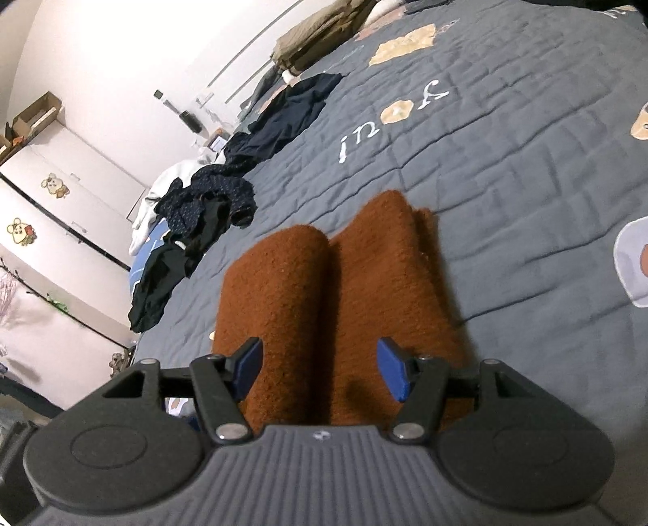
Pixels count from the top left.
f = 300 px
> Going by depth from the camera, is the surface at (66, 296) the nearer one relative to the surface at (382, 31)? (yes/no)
no
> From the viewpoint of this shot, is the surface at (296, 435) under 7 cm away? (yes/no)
yes
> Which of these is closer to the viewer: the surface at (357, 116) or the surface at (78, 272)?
surface at (357, 116)
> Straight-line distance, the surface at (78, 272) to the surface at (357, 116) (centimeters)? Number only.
198.2
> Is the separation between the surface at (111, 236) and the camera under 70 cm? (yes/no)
no
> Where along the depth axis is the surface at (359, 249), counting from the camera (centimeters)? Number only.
24.3
